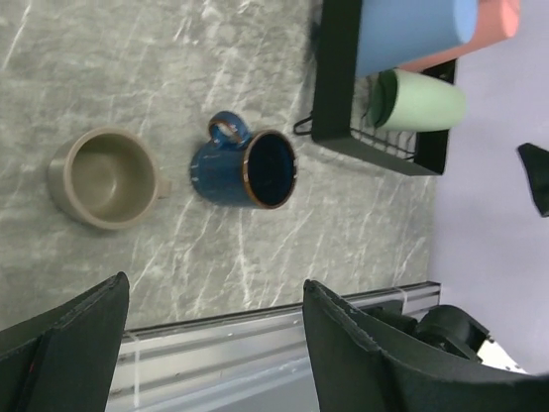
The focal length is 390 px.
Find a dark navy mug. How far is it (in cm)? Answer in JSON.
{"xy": [244, 168], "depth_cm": 29.4}
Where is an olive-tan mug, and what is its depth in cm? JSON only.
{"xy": [105, 182], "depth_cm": 29.5}
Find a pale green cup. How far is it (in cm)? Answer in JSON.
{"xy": [408, 101], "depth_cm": 47.7}
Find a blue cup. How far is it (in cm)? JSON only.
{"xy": [402, 32], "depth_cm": 37.8}
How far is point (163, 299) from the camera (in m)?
0.352
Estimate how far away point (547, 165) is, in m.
0.424
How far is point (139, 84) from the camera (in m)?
0.315
